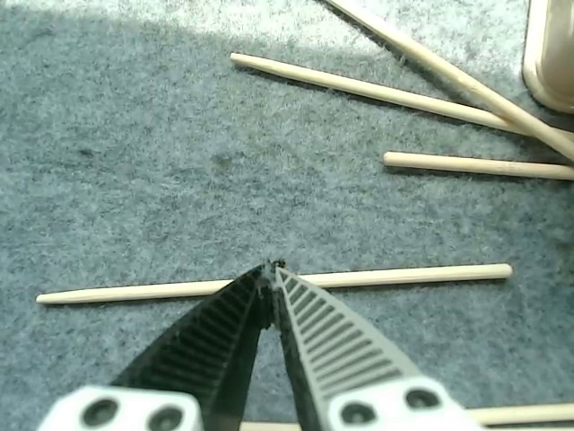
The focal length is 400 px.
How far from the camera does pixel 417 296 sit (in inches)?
6.37

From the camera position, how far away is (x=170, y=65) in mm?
187

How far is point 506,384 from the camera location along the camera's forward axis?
154 mm

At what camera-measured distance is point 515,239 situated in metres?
0.163

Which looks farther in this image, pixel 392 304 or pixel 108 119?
pixel 108 119

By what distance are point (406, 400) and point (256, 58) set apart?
153mm

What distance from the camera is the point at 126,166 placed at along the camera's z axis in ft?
0.591

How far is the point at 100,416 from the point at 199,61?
0.157 metres

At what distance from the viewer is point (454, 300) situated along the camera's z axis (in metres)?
0.160

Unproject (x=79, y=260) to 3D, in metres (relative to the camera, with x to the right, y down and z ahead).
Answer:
(-0.089, 0.020, 0.175)

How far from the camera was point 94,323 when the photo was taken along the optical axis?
0.557ft

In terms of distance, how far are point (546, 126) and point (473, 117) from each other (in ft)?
0.089

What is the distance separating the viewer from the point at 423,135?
17.2 centimetres

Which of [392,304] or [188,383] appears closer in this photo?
[188,383]

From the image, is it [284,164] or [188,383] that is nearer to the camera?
[188,383]

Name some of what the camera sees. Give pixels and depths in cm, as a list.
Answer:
- lone chopstick (404, 276): 16.1 cm

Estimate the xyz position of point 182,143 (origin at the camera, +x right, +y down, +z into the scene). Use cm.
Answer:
(-4.7, -3.2, 18.0)

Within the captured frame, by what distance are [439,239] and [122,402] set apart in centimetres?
13.3
